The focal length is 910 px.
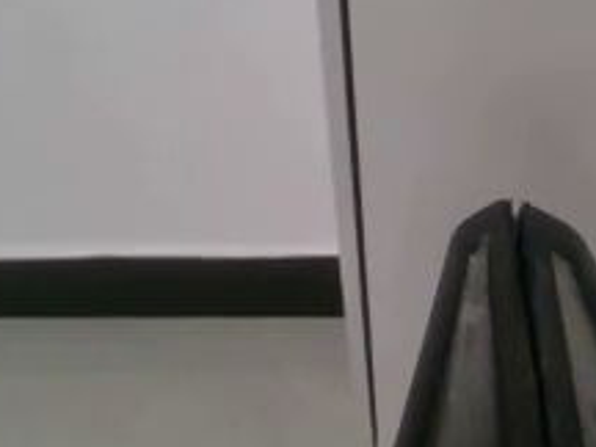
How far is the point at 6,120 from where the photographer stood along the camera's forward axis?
0.85 meters

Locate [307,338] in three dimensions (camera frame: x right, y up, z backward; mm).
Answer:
(12, -118, -932)

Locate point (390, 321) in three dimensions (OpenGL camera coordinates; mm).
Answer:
(55, -58, -530)

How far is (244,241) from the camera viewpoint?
0.91 m

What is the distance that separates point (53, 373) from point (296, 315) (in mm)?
244

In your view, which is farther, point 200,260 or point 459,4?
point 200,260

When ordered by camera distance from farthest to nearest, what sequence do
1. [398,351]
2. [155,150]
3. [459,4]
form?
[155,150]
[398,351]
[459,4]

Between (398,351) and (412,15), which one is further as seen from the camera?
(398,351)

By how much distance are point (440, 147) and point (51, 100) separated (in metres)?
0.48

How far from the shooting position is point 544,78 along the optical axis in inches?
16.55

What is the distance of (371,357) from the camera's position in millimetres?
550

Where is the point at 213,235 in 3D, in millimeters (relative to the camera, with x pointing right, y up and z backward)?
(-78, -13, -908)

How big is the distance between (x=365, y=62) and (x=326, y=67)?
18 mm

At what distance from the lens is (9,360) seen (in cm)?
95.2

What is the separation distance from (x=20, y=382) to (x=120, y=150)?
10.23 inches

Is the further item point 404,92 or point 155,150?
point 155,150

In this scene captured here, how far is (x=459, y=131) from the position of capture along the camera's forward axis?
1.448ft

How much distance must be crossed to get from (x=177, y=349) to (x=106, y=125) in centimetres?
23.9

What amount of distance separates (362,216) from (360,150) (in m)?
0.04

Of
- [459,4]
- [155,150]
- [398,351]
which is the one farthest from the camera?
[155,150]

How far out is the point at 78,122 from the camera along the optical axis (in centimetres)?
84.1

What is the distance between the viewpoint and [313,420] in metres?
0.86

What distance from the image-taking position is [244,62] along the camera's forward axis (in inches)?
30.78
